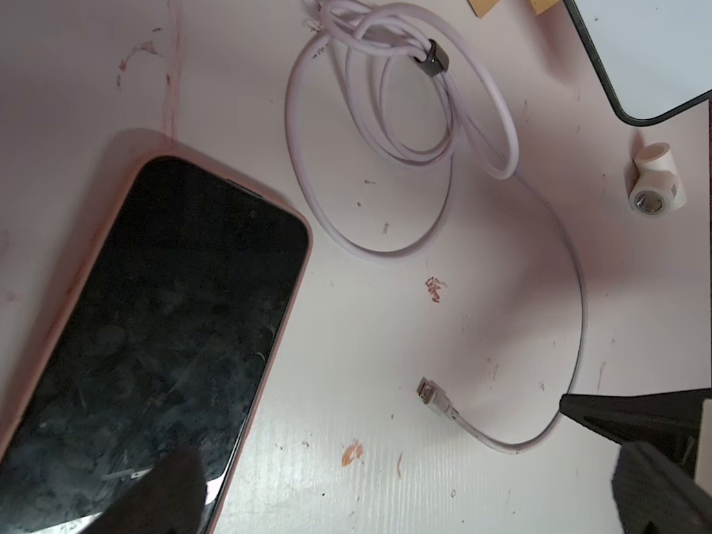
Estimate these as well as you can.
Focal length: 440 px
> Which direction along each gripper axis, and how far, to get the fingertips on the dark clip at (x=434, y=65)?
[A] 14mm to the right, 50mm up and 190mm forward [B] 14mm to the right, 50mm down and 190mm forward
[A] 14mm to the right, 50mm up and 190mm forward
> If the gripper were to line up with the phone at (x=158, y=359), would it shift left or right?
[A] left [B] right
[A] left
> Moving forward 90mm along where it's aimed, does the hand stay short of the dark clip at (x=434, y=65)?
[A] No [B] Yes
[B] Yes
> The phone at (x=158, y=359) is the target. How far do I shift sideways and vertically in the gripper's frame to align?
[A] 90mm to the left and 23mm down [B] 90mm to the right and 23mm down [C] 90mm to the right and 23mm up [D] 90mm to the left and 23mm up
[A] 90mm to the left and 23mm down
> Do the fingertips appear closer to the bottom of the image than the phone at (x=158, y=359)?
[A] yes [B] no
[A] yes
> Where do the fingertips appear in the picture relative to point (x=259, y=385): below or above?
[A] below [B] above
[A] below
